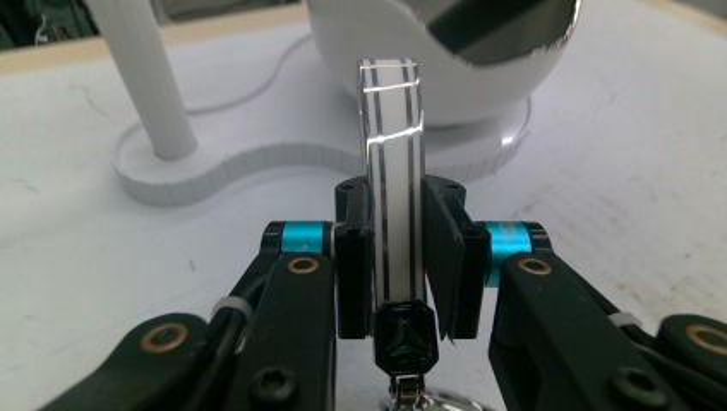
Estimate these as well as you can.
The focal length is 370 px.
Give me the range from the camera to the white car key located at (391,172). Give it in inches. Digits only.
4.2
Determine whether the point at (472,228) is positioned at a distance of less than 5 inches from the camera. Write 1 for yes and 0 for no.
1
How far into the scene is the point at (144,165), counting from the camera (inches)? Digits only.
7.0
Which of these is closer to the viewer: the point at (297,297) or the point at (184,52)?
point at (297,297)
Could you estimate how far the point at (518,291) is from the camera (inches)? Digits only.
2.6
Which one's nearer, the point at (645,29) or the point at (335,233)?
point at (335,233)
How far does the white car key located at (391,172) sit from the point at (297,297) (inches)? Digits only.
2.1
